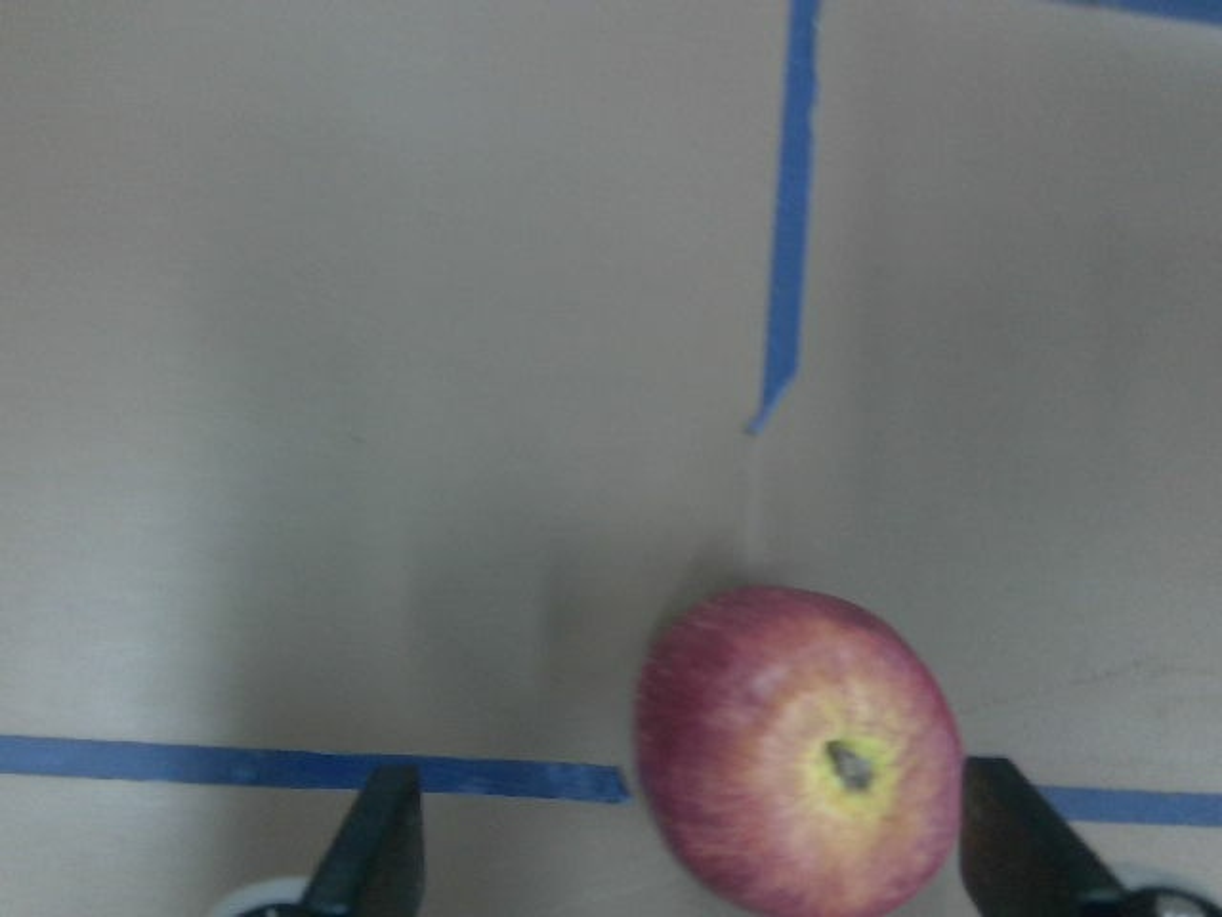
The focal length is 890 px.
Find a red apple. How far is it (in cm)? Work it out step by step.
Pixel: (799, 753)
Endpoints: (638, 751), (961, 751)
Apparent span = 961 − 638 = 323 px
Real span ≈ 7.3 cm
Distance = focal length × real span ÷ apparent span = 890 × 7.3 ÷ 323 = 20.1 cm
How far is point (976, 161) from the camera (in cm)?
25.6
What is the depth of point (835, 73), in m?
0.252
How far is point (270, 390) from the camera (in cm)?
23.8
